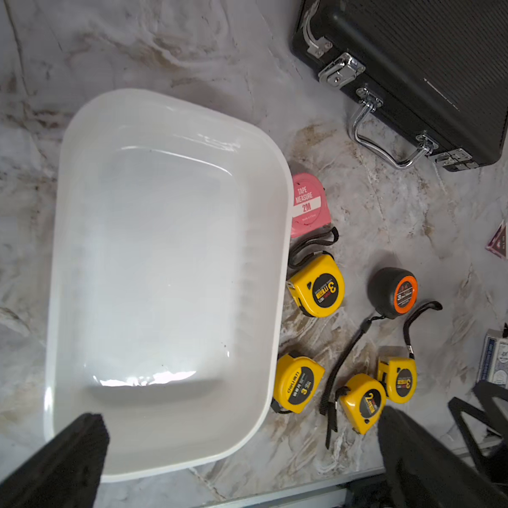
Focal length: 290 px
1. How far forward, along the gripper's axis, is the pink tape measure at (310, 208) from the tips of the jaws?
22.5 centimetres
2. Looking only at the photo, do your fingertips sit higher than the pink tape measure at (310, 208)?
no
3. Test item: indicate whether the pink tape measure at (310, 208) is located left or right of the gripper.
right
